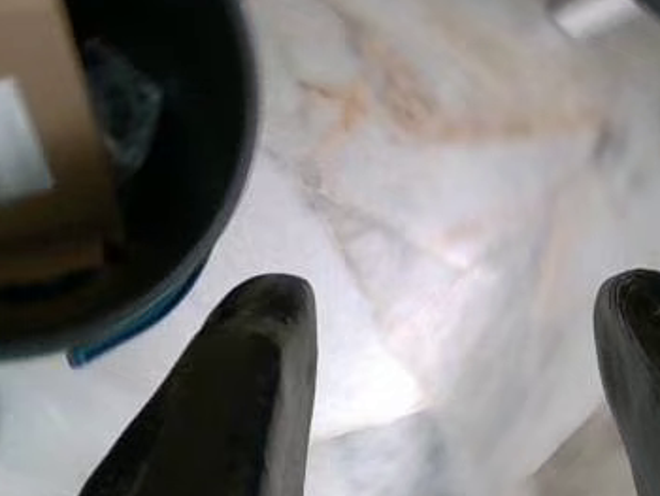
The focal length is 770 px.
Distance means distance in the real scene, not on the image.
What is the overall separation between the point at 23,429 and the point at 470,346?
0.434 m

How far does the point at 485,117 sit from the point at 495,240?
0.130 m

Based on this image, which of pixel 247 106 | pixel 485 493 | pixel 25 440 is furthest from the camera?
pixel 485 493

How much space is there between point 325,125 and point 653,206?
1.353 ft

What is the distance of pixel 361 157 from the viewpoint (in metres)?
0.753

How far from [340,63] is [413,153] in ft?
0.384

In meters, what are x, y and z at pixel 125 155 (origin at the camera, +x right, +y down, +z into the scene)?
(-0.147, -0.066, 0.552)

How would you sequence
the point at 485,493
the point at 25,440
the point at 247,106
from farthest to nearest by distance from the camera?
the point at 485,493, the point at 25,440, the point at 247,106

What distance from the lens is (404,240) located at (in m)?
0.770

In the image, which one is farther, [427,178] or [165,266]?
[427,178]

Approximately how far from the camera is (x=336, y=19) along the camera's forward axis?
0.750 metres

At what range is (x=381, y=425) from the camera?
2.498 ft

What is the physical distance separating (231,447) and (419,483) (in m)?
0.758

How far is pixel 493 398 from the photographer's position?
0.808m

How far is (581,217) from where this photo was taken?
0.849 meters

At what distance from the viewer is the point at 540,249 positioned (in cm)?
82.9

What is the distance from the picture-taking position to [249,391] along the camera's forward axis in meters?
0.067

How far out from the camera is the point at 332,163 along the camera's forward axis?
2.435 ft

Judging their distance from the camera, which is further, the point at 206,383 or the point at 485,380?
the point at 485,380

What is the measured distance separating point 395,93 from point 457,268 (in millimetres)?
191

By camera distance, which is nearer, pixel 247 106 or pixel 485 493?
pixel 247 106

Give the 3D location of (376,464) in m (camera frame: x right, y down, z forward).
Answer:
(0.046, 0.216, 0.760)

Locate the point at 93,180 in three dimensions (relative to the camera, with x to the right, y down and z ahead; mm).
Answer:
(-163, -46, 531)
